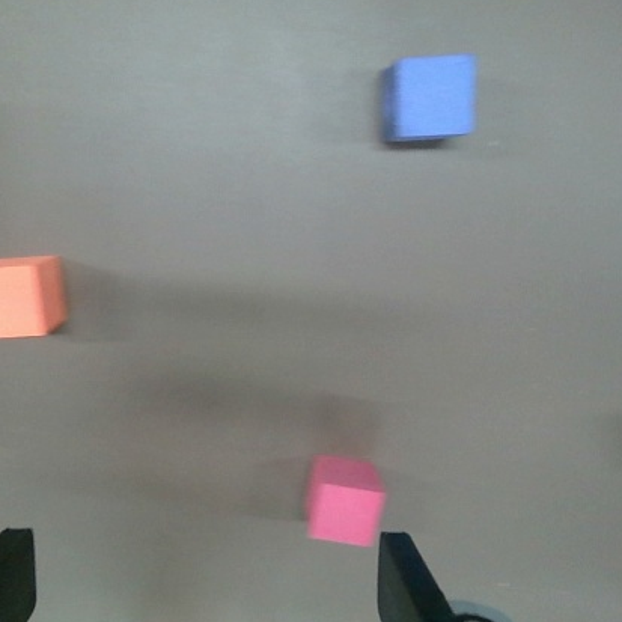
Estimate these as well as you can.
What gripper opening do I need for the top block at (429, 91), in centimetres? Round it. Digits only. 7
